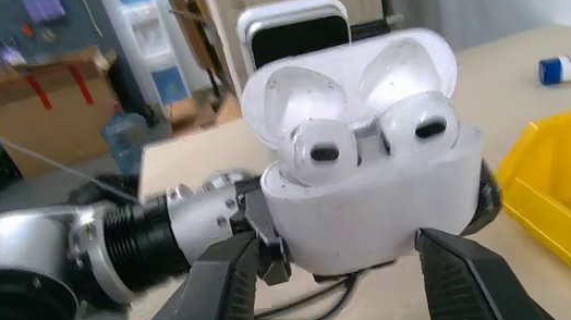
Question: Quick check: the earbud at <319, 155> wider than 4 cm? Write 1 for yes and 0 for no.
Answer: 0

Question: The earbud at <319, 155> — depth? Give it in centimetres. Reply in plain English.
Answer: The earbud at <319, 155> has a depth from the camera of 9.8 cm.

